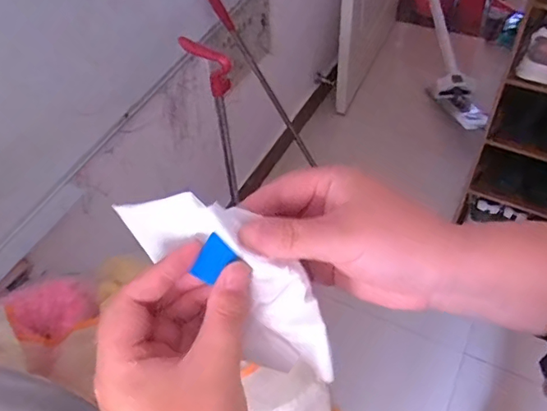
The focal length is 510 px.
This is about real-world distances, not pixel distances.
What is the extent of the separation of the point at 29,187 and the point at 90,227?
0.555ft

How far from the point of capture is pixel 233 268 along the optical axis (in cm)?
27.5

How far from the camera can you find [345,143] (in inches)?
78.42

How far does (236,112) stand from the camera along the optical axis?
1366mm

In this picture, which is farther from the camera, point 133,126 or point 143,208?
point 133,126

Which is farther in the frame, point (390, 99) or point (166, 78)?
point (390, 99)

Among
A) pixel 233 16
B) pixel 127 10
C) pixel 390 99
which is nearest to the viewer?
pixel 127 10

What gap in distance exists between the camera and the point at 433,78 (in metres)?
1.81

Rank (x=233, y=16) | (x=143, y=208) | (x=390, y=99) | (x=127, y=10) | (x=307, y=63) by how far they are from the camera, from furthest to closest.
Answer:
(x=390, y=99)
(x=307, y=63)
(x=233, y=16)
(x=127, y=10)
(x=143, y=208)

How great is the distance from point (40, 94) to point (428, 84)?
1345 mm

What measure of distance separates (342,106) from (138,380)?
1.73 metres

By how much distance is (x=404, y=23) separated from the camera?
7.360 feet

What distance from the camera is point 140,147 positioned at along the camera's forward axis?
1.12 meters

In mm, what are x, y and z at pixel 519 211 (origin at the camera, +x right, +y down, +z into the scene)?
(642, 16, 1343)

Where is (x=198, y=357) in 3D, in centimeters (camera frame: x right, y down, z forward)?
(-3.7, 7.5, 25.2)

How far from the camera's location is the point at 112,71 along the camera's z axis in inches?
39.02

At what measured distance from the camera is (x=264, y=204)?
30.6 cm

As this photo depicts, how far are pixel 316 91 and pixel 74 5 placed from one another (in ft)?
3.39

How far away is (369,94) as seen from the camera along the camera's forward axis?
1907 millimetres

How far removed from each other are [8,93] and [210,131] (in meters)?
0.52

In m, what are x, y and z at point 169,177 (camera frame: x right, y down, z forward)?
(-0.249, -0.068, 1.234)

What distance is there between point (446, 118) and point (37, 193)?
1437 mm

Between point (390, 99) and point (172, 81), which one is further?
point (390, 99)
